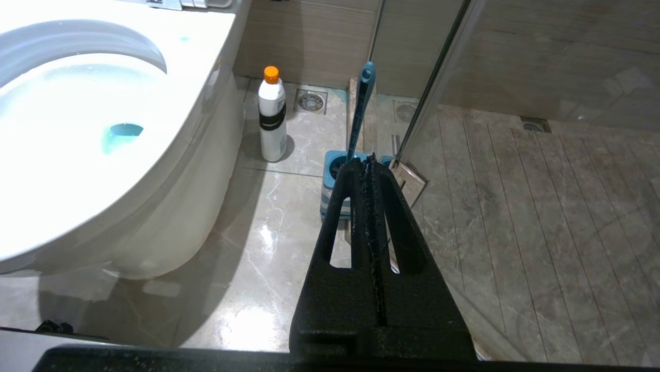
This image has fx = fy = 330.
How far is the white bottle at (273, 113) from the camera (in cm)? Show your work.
Physical span ≈ 5.5 cm
Opposite edges: (259, 114), (285, 113)
Apparent span = sqrt((285 - 259)^2 + (114 - 113)^2) = 26 px
Depth = focal length * physical span / apparent span = 330 * 5.5 / 26 = 69.8 cm
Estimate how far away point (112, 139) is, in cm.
60.0
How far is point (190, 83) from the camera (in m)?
0.442
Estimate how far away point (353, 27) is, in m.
0.872
